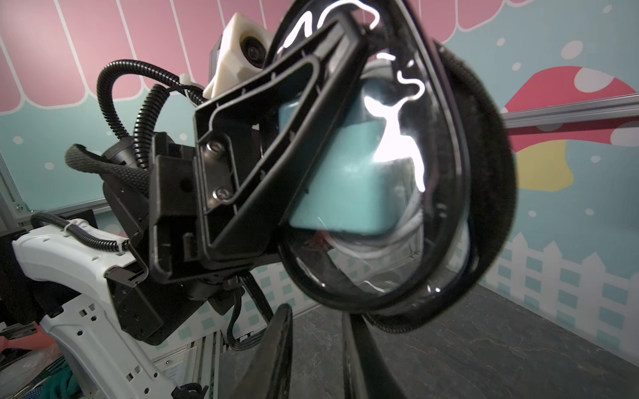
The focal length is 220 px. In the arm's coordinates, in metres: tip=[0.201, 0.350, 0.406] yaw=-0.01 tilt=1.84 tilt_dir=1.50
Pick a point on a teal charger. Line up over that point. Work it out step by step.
Teal charger: pixel (346, 187)
Spot straight below the gripper: (315, 320)
Error right in the picture ≈ 0.020 m
Error up in the picture ≈ -0.014 m, after correcting for the viewing angle (in raw pixels, the point is above the landing spot)
Picture right, in the arm's axes = (cos(yaw), sin(yaw)) = (cos(-0.01), sin(-0.01)) = (1.000, -0.010)
Picture up, in the arm's axes = (-sin(yaw), cos(yaw)) = (0.010, 1.000)
Move = error right × picture right + error up × picture up = 0.020 × (1.000, -0.010) + (-0.014) × (0.010, 1.000) = (0.020, -0.014) m
Target = tip + move = (0.201, 0.350) + (0.020, -0.014) = (0.221, 0.336) m
Length of the move = √(0.020² + (-0.014)²) = 0.024 m
Lined up to begin with (within 0.02 m)? 0.024 ≥ 0.02, so no
